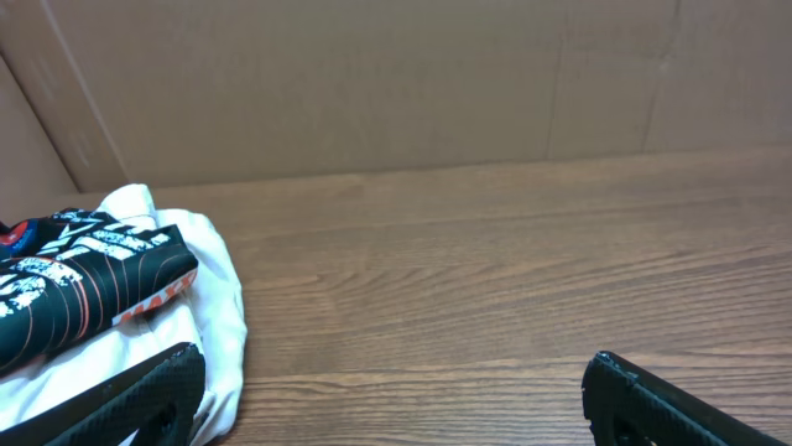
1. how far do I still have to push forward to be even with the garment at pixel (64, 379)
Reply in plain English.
To be level with the garment at pixel (64, 379), the gripper must still advance 8.5 centimeters.
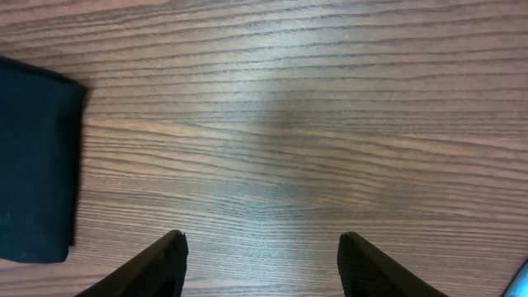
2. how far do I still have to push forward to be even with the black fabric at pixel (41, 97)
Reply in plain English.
To be level with the black fabric at pixel (41, 97), the gripper must still advance 15.9 centimeters.
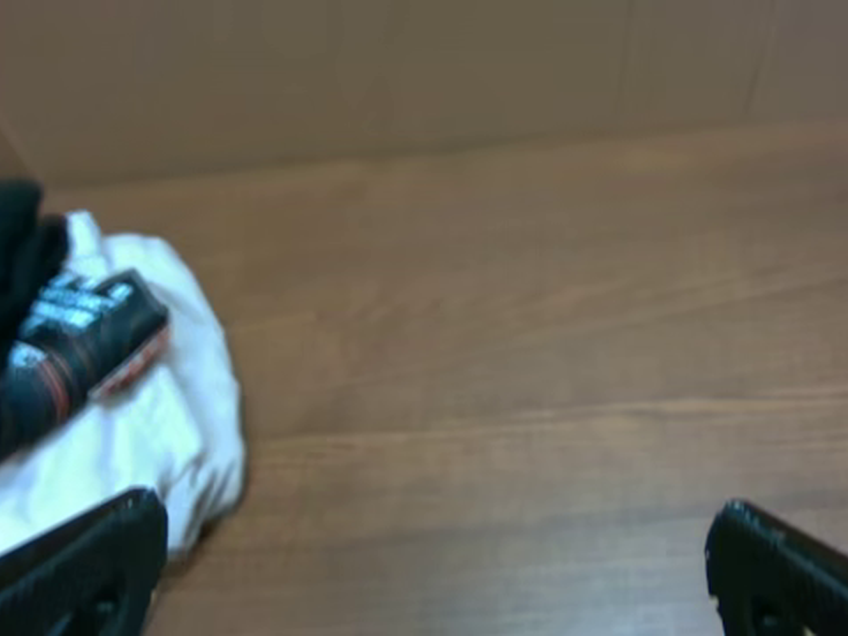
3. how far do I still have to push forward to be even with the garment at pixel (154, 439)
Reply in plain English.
To be level with the garment at pixel (154, 439), the gripper must still advance 17.7 centimeters.
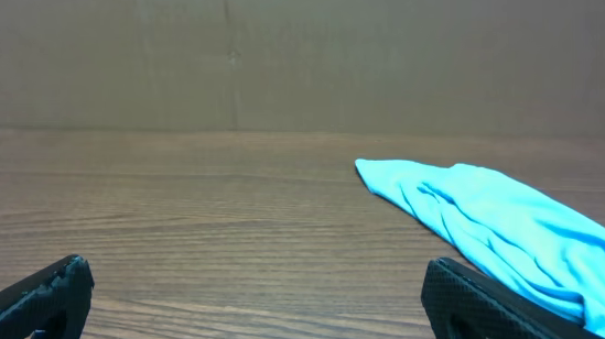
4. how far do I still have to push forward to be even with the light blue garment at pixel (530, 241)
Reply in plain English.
To be level with the light blue garment at pixel (530, 241), the gripper must still advance 19.8 centimeters.
